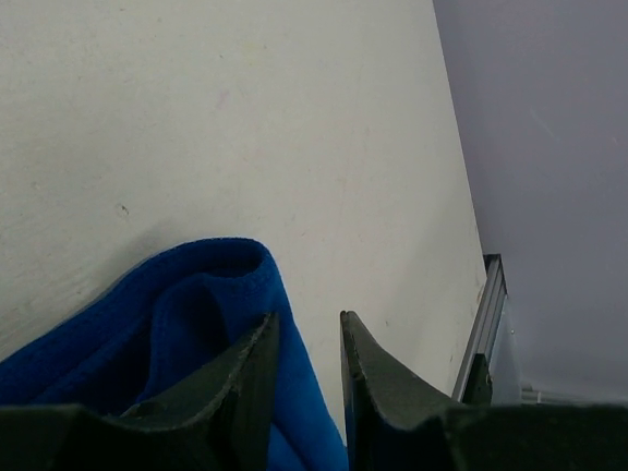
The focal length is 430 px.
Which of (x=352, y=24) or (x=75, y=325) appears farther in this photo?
(x=352, y=24)

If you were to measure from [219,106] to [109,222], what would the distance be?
0.252ft

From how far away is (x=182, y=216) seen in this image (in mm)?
174

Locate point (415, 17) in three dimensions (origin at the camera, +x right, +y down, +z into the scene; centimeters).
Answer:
(10.3, -21.9, 42.7)

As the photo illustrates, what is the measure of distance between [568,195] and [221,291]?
22.43 inches

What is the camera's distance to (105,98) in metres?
0.151

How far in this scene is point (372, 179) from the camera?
318mm

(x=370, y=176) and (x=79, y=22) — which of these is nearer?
(x=79, y=22)

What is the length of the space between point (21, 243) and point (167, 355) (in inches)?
2.18

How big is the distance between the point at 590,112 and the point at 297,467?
532mm

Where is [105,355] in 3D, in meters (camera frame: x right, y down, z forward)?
(-0.065, 0.038, 0.134)

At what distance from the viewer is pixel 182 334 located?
149 mm

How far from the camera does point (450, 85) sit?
1.831ft

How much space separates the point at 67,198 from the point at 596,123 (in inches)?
22.81

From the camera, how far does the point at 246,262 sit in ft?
0.536

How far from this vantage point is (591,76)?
486 mm

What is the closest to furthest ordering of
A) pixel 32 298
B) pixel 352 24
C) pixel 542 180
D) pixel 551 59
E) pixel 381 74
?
pixel 32 298
pixel 352 24
pixel 381 74
pixel 551 59
pixel 542 180

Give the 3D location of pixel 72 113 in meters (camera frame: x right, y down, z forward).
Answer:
(-0.078, -0.039, 0.142)

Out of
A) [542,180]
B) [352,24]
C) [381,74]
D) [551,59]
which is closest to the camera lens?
[352,24]

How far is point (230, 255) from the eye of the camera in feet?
0.533

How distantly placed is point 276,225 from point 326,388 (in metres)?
0.104

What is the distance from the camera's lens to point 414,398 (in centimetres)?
7.3

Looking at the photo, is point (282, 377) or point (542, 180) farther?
point (542, 180)
